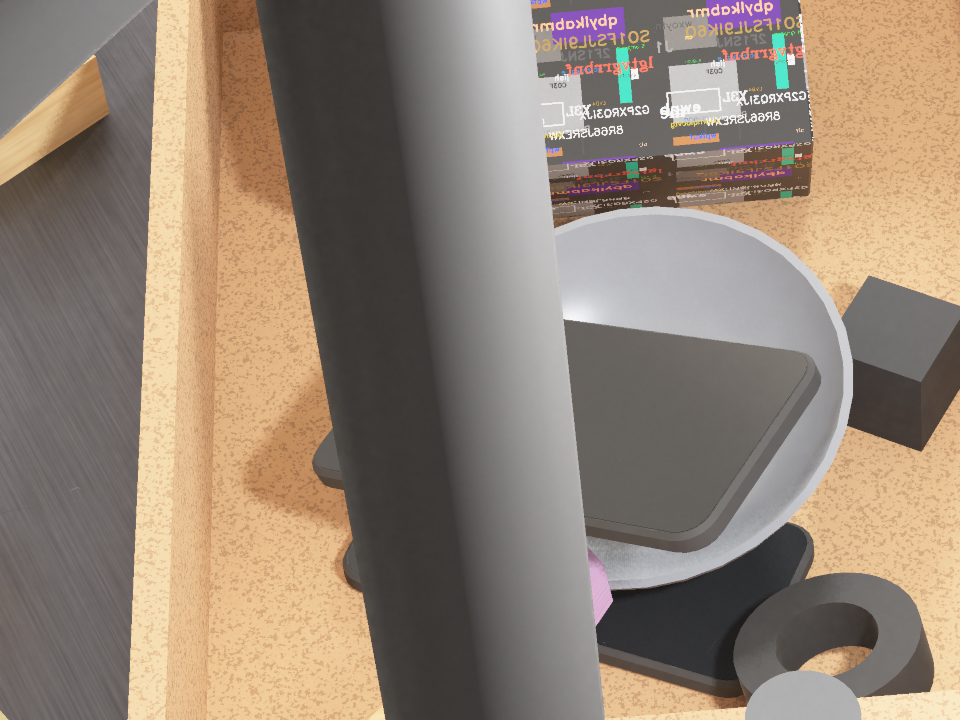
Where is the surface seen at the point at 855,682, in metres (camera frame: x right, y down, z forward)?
(0.112, 0.096, 1.069)

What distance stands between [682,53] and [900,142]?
4.23 inches

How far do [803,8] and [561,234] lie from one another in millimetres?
189

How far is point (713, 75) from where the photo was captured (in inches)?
47.13

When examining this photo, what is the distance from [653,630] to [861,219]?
0.638 feet

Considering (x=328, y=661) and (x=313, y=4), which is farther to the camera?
(x=328, y=661)

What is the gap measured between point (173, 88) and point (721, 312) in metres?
0.20

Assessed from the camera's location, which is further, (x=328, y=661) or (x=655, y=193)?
(x=655, y=193)

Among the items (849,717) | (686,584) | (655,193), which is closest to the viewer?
(849,717)

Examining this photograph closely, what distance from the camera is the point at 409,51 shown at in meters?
0.54

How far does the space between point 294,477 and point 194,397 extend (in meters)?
0.05

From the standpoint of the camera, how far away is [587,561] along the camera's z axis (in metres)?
0.66

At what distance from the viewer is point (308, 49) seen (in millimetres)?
542

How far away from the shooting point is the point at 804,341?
45.39 inches

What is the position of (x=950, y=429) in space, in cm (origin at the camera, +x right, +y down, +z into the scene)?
(15.4, 2.3, 117.8)

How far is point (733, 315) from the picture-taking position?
1173 millimetres

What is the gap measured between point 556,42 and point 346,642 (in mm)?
216

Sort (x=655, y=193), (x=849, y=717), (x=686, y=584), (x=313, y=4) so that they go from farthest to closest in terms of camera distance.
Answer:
(x=655, y=193)
(x=686, y=584)
(x=849, y=717)
(x=313, y=4)

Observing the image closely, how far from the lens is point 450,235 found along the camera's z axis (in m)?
0.57

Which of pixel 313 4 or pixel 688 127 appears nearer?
pixel 313 4

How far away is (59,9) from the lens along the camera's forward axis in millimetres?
487

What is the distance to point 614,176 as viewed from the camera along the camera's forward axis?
3.977 ft

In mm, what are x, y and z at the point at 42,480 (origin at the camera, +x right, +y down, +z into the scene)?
(-147, 40, 1205)
